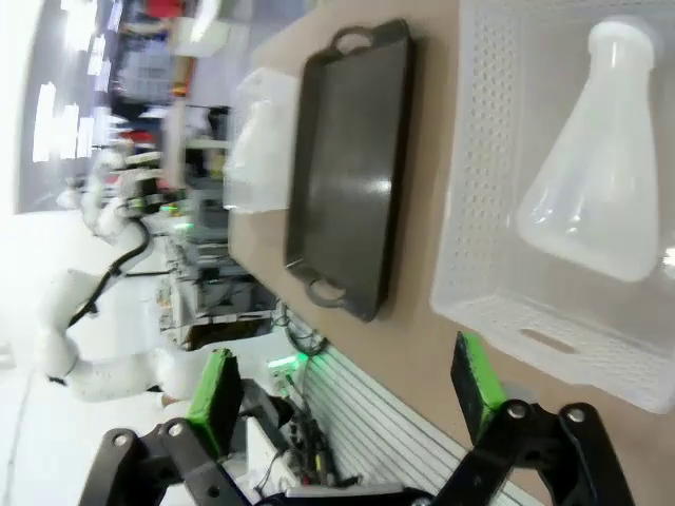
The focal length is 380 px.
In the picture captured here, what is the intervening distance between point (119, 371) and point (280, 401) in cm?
47.8

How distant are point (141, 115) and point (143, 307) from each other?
8.531 ft

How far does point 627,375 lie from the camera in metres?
0.198

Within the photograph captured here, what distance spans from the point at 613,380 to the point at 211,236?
8.468 feet

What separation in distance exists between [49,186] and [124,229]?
15.737ft

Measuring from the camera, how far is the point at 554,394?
29.2 centimetres

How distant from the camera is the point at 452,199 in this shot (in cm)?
29.8

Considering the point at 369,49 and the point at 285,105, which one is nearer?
the point at 369,49

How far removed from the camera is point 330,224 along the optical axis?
0.602 metres

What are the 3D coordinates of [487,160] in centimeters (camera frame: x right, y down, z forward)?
(12.9, -8.9, 30.5)

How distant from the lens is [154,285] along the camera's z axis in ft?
9.392

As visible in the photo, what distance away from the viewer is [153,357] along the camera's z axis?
901 mm

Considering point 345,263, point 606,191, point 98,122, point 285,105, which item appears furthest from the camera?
point 98,122

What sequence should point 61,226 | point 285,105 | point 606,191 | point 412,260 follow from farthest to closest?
point 61,226
point 285,105
point 412,260
point 606,191

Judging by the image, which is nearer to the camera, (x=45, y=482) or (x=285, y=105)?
(x=285, y=105)

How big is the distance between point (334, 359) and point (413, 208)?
0.554 m

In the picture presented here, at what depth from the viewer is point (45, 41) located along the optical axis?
10.672ft

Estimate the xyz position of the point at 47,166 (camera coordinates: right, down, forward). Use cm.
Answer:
(-392.4, -132.1, 399.3)

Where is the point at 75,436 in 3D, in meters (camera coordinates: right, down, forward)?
(-2.382, 1.571, 2.626)

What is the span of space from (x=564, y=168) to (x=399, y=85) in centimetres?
28.9

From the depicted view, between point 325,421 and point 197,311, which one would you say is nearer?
point 325,421

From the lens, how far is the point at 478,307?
31.6 cm

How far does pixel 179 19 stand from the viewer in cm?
442.9
